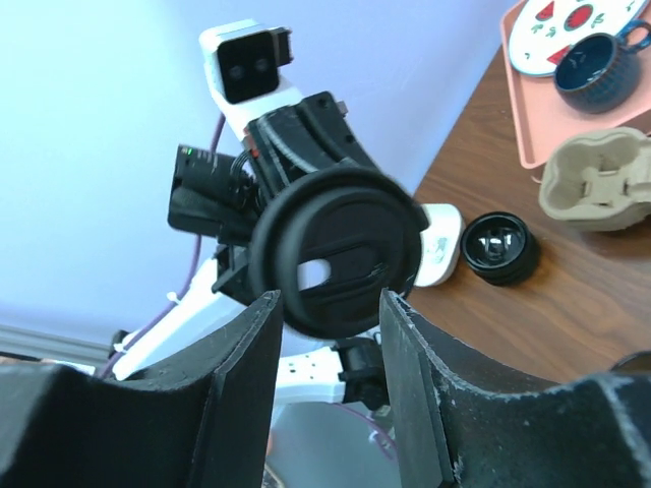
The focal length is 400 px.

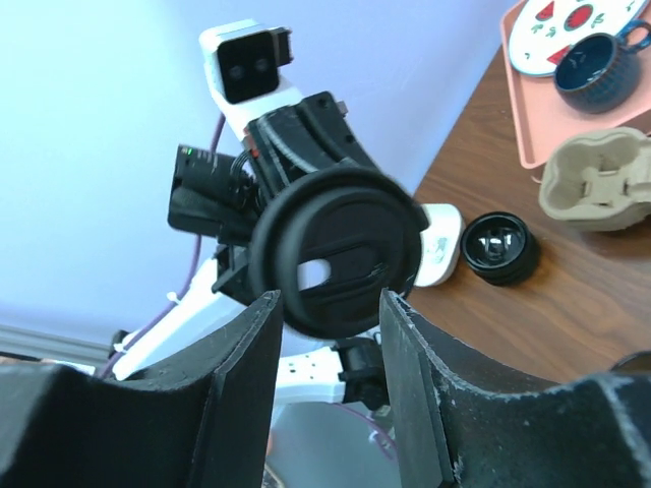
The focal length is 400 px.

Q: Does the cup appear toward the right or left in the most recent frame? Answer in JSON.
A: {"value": "right"}
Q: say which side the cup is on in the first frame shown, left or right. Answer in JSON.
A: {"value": "right"}
